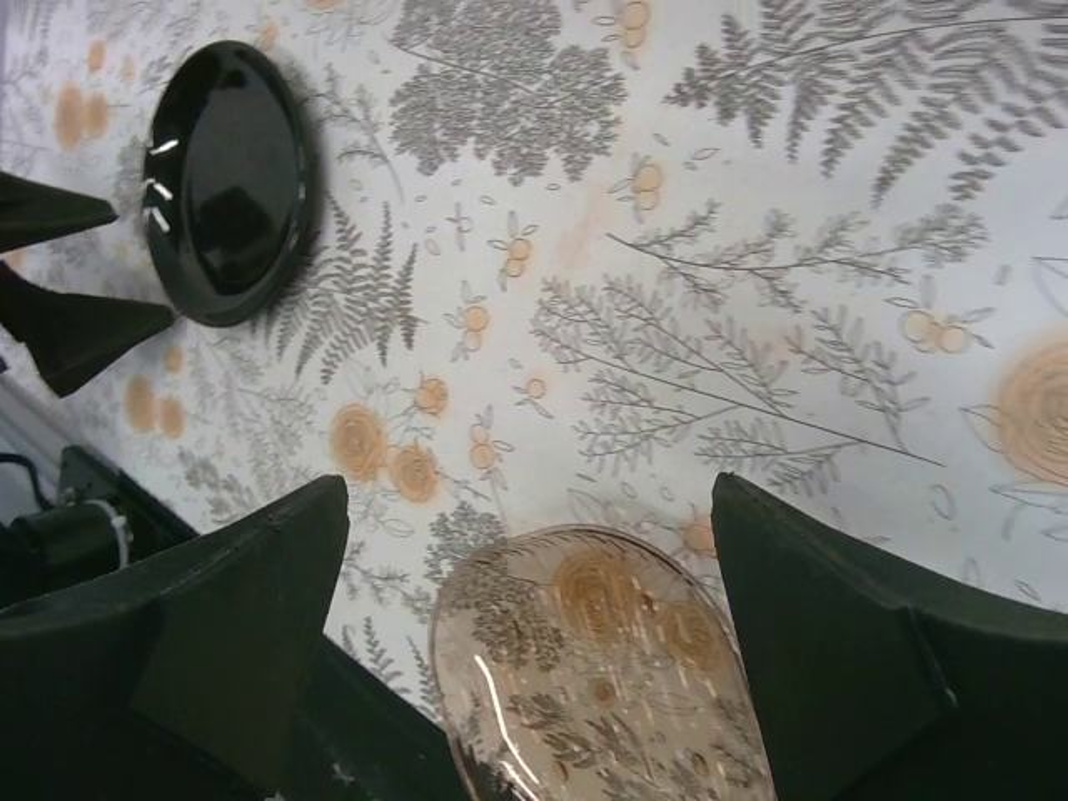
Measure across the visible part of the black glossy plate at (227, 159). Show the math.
Real span ≈ 14.7 cm
Edges: (223, 326), (233, 43)
Span in pixels = √((233 - 223)² + (326 - 43)²) = 283 px
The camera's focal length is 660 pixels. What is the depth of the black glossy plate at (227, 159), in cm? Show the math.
Depth = focal length × real span / span in pixels = 660 × 14.7 / 283 = 34.3 cm
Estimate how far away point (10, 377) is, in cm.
56.5
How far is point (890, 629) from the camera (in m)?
0.074
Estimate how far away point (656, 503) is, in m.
0.250
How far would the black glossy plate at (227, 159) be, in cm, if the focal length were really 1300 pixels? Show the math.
Depth = focal length × real span / span in pixels = 1300 × 14.7 / 283 = 67.5 cm
